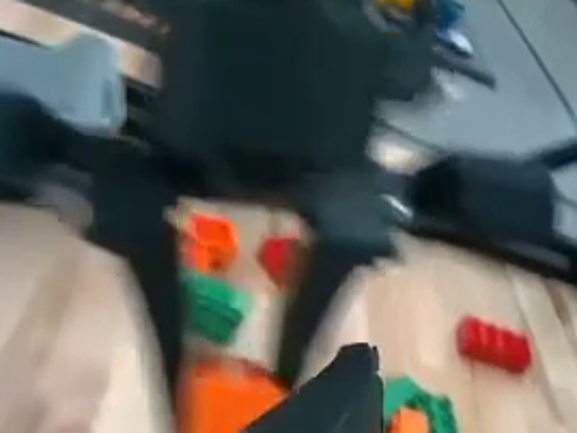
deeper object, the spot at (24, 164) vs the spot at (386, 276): the spot at (386, 276)
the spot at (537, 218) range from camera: 20.3 cm
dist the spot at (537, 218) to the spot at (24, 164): 14.0 cm
